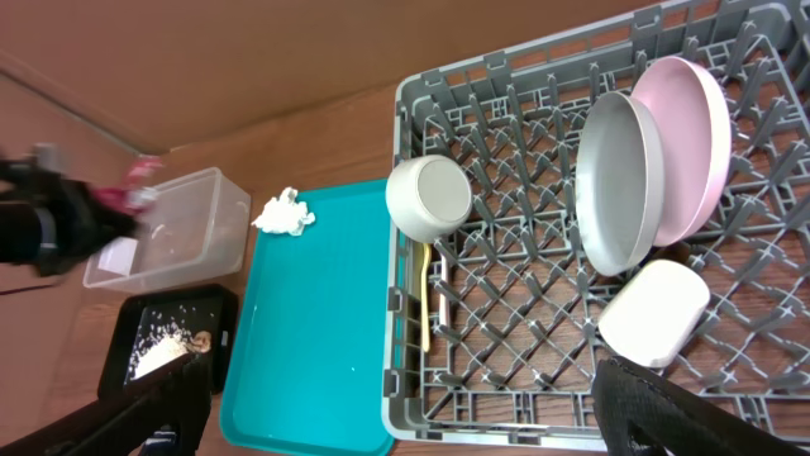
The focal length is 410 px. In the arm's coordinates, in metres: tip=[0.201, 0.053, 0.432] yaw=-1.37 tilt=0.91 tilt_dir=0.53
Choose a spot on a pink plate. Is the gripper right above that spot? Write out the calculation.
Pink plate: at (679, 93)
Where the gripper would land: (552, 401)
Offset right in the picture ≈ 0.164 m
Offset up in the picture ≈ 0.269 m
Picture right, in the arm's axes = (cos(yaw), sin(yaw)) = (cos(-1.37), sin(-1.37)) = (0.199, -0.980)
Picture up, in the arm's axes = (-sin(yaw), cos(yaw)) = (0.980, 0.199)
Move = offset right × picture right + offset up × picture up = 0.164 × (0.199, -0.980) + 0.269 × (0.980, 0.199) = (0.296, -0.107) m
Goal = tip + move = (0.201, 0.053) + (0.296, -0.107) = (0.497, -0.054) m
Length of the move = √(0.296² + (-0.107)²) = 0.315 m
Lined up (within 0.02 m)? 0.315 ≥ 0.02, so no
